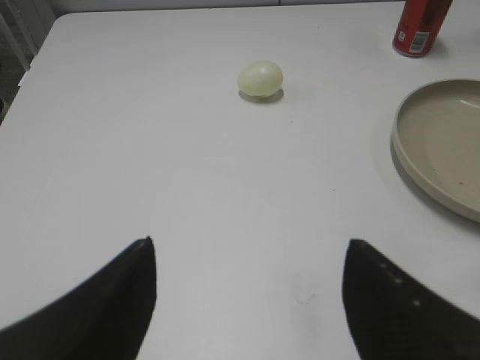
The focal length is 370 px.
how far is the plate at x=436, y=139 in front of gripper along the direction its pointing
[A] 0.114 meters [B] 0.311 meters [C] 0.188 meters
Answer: [B] 0.311 meters
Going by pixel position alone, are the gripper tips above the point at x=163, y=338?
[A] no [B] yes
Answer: [B] yes
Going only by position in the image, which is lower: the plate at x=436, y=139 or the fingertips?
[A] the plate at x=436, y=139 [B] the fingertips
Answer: [B] the fingertips
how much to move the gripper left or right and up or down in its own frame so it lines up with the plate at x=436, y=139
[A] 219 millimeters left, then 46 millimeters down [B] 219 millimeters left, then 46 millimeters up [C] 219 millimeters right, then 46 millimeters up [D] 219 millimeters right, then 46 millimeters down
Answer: [D] 219 millimeters right, then 46 millimeters down
